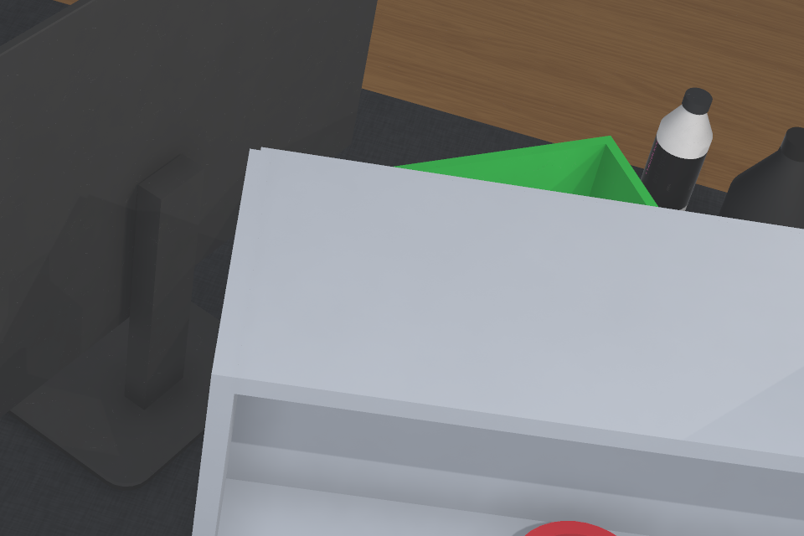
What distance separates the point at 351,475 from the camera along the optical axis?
1.15 m

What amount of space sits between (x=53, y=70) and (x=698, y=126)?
0.83 metres

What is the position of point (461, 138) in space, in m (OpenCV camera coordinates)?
(0.069, -0.149, 1.938)

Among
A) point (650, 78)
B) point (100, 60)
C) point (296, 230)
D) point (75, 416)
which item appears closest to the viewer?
point (296, 230)

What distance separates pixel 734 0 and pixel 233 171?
2293 mm

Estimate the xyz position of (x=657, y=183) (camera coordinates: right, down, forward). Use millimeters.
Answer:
(282, -93, 1861)

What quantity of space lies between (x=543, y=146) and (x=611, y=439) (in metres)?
0.78

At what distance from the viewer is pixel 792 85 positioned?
341.3 centimetres

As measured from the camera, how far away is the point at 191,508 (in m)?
1.51

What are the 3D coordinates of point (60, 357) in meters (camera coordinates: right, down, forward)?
(-0.291, 0.076, 1.439)

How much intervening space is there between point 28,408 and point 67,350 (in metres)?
0.14

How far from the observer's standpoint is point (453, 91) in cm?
322.5

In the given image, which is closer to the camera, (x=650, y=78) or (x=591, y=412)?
(x=591, y=412)

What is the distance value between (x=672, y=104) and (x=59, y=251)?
2.14 meters

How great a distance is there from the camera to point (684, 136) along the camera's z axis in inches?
71.38

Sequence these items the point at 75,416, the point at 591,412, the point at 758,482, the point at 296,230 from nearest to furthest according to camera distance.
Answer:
the point at 591,412 < the point at 296,230 < the point at 758,482 < the point at 75,416

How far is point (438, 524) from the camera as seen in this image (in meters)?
1.16

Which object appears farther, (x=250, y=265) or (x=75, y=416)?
(x=75, y=416)

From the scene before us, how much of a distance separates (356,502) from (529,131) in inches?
81.81

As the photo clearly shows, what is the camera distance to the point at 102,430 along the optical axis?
1.55 meters

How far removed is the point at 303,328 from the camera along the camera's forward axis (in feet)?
2.81

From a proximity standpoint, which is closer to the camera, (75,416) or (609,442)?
(609,442)

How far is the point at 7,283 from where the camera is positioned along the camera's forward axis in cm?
130.3
